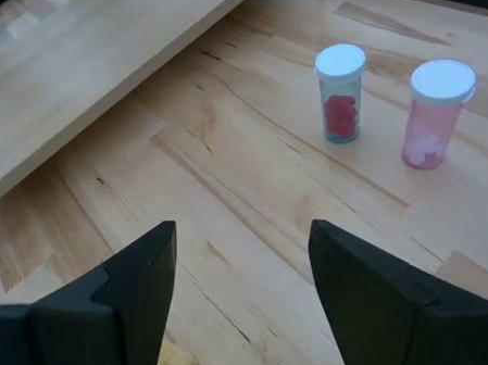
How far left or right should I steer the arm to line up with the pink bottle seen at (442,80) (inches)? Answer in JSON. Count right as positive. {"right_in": 4.0}
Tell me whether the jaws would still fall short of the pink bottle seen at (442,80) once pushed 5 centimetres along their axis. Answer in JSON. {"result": true}
